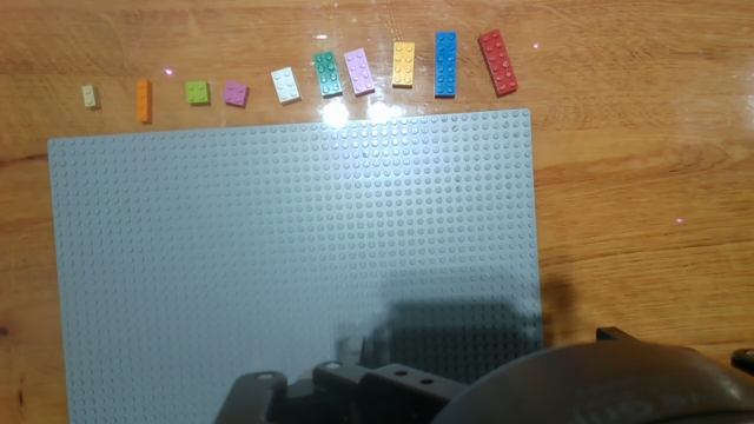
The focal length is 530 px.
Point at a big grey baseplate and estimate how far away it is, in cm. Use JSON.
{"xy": [295, 236], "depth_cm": 42.6}
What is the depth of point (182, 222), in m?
0.427
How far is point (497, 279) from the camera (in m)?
0.426
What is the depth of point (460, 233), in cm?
42.6
